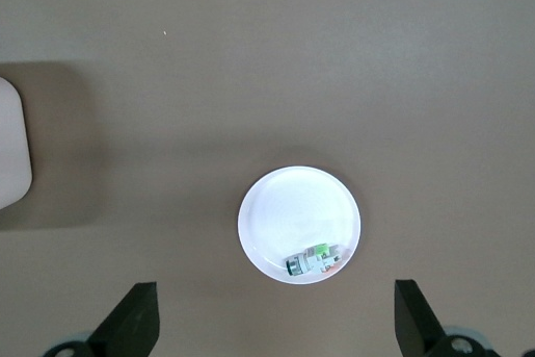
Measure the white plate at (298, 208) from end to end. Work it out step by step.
Actual size ≈ 18.4 cm
Endpoints: (238, 225), (359, 225)
Size in the image = 359 - 238 = 121 px
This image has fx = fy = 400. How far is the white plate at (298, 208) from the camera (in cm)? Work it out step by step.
Distance = focal length * actual size / size in the image = 400 * 18.4 / 121 = 60.8 cm
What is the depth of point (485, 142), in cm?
59.9
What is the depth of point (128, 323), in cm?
12.4
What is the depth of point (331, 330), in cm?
64.7
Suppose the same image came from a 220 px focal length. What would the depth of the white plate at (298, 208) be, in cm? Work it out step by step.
Distance = focal length * actual size / size in the image = 220 * 18.4 / 121 = 33.5 cm
